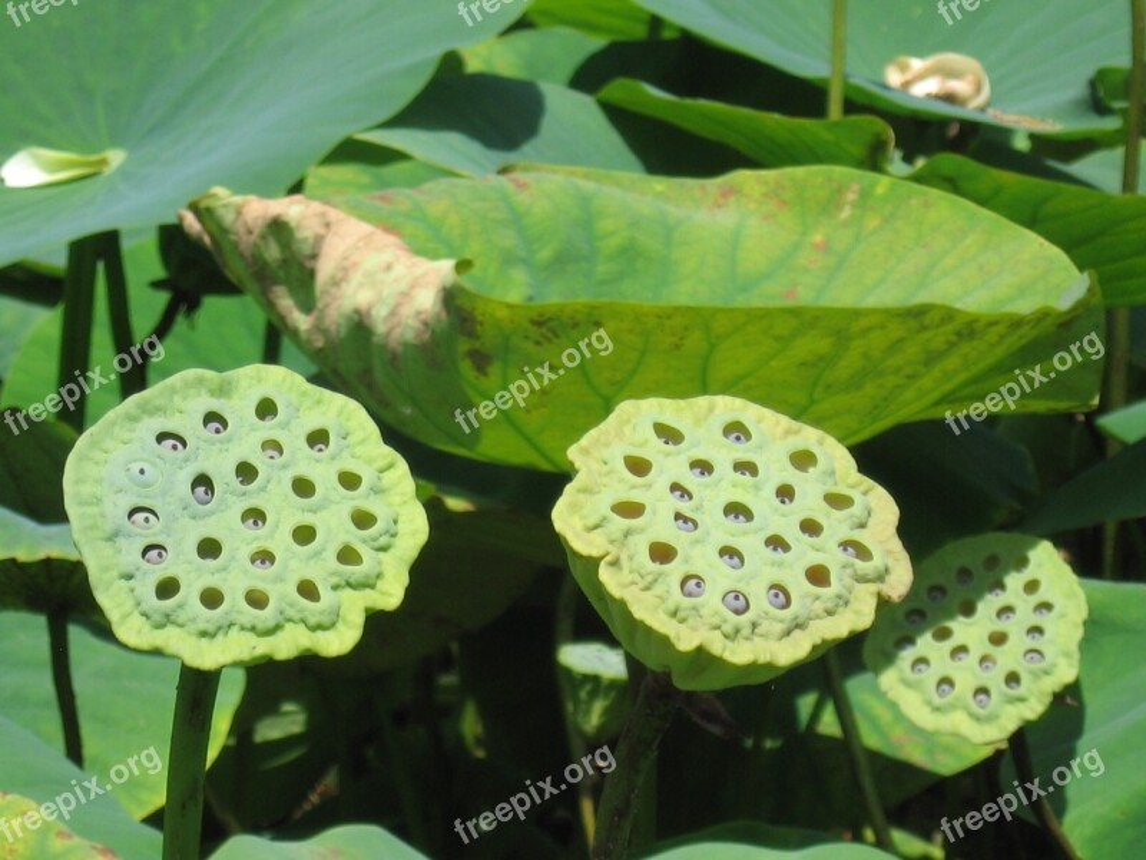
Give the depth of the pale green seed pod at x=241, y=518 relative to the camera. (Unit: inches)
Somewhere near 24.4 in.
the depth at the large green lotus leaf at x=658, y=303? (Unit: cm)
About 91.0 cm.
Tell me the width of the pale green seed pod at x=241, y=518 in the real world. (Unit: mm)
Approximately 99 mm.
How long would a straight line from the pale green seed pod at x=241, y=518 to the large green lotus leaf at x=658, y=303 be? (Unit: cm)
32.5 cm or so.
